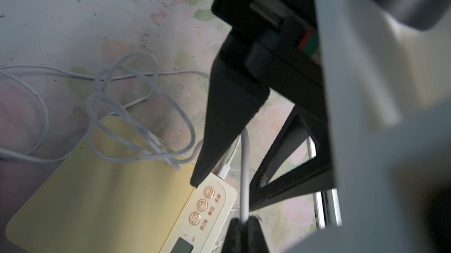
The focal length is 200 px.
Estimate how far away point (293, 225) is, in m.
0.263
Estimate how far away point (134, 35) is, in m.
0.307
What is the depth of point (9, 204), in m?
0.197
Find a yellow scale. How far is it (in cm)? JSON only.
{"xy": [110, 217], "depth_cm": 18.9}
